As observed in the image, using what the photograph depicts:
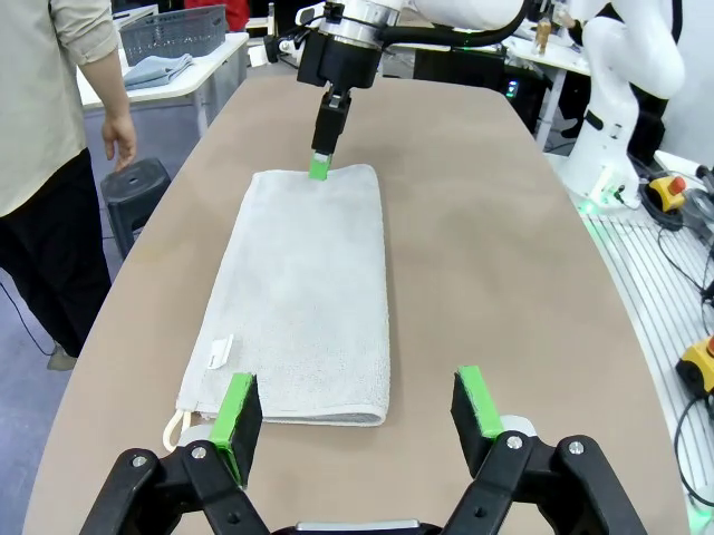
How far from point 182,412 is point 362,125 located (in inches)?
21.44

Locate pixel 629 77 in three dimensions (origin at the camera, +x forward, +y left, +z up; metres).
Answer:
(0.591, -0.534, 0.385)

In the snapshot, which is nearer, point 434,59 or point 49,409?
point 49,409

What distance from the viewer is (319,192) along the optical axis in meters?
0.526

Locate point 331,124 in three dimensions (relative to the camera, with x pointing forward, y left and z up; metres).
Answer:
(0.438, 0.026, 0.171)

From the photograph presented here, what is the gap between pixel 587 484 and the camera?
79 mm

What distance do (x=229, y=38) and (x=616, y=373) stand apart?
4.634ft

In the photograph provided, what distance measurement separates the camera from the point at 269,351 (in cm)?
35.8

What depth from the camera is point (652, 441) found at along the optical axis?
11.51 inches

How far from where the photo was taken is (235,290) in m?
0.405

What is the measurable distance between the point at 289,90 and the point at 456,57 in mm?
1247

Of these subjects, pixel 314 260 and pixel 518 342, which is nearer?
pixel 518 342

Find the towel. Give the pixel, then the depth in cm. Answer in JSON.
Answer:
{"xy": [307, 290], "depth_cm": 40.9}

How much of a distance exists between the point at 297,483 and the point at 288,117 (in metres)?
0.609

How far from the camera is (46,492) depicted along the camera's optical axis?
23.8 centimetres

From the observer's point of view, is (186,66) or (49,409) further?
(49,409)

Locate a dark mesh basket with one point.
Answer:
(183, 31)

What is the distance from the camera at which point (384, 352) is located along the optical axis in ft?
1.172

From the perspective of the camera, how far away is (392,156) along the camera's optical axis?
23.60 inches
